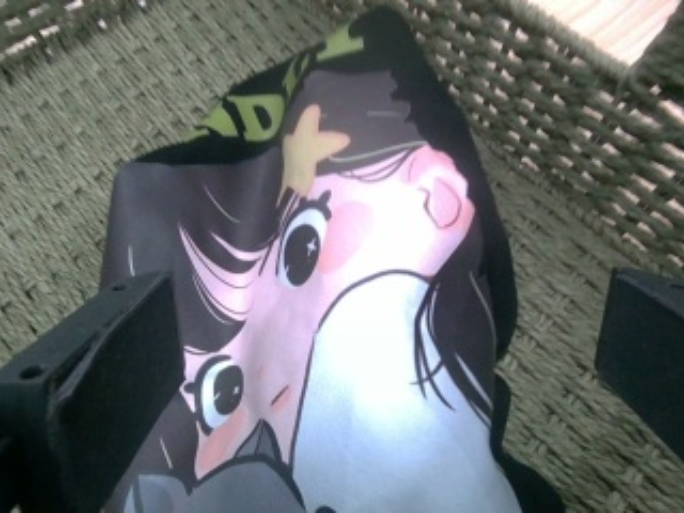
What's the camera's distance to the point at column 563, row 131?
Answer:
That's 17.3 cm.
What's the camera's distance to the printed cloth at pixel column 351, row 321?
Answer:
That's 10.5 cm.
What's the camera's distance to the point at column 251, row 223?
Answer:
That's 16.2 cm.
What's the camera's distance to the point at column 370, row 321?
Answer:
That's 10.3 cm.
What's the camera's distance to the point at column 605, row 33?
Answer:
That's 25.0 cm.
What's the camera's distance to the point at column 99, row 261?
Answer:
That's 18.4 cm.
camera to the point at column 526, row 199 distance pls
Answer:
Approximately 20.0 cm.
